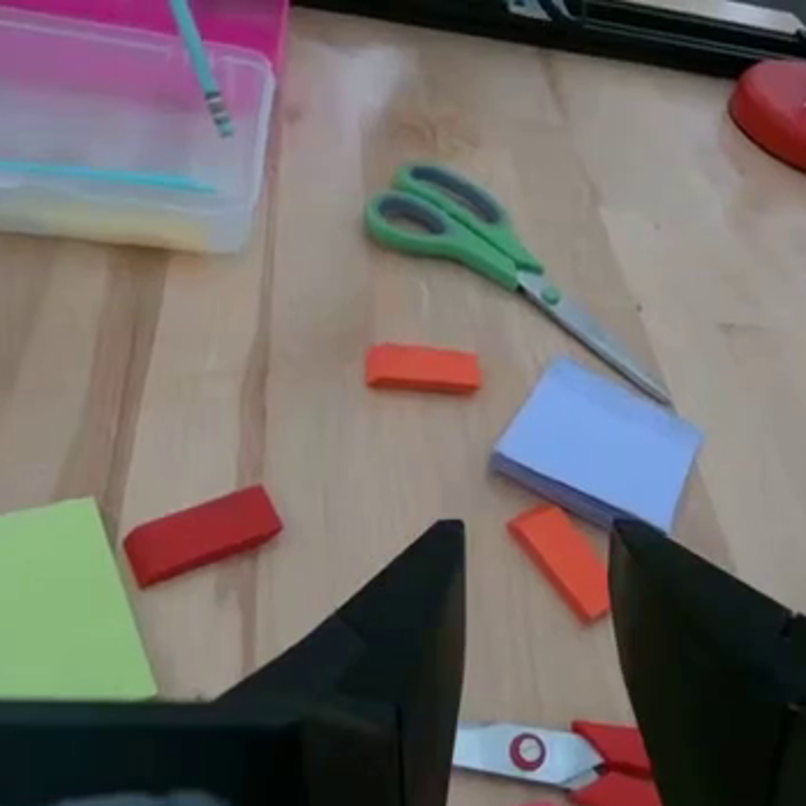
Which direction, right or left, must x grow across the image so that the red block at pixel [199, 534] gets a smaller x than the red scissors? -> Right
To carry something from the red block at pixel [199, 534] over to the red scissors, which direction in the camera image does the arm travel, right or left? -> Right
